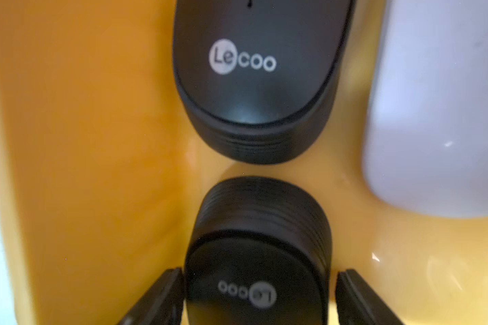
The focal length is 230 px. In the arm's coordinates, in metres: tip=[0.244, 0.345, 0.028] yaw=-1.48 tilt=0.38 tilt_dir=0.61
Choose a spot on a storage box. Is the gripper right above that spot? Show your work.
Storage box: at (90, 126)
Going straight down, the gripper lands at: (267, 283)
Error right in the image: about -0.049 m
Error up in the image: about 0.061 m
Image right, in the arm's axes = (cos(yaw), sin(yaw)) = (cos(-1.48), sin(-1.48)) = (0.091, -0.996)
Image up, in the arm's axes = (-sin(yaw), cos(yaw)) = (0.996, 0.091)
Move = error right * image right + error up * image up = -0.049 * (0.091, -0.996) + 0.061 * (0.996, 0.091) = (0.056, 0.054) m
Goal = tip + move = (0.244, 0.345) + (0.056, 0.054) = (0.300, 0.399) m
Distance to move = sqrt(0.056^2 + 0.054^2) = 0.078 m
Lined up (within 0.02 m)? 0.078 >= 0.02, so no
